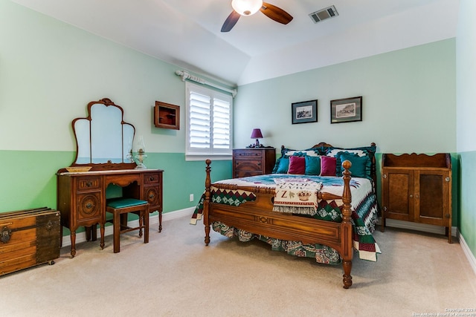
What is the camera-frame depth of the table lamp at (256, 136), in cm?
475.8
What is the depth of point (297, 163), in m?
3.889
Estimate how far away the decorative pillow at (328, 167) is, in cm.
363.2
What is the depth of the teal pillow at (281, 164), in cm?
413.7
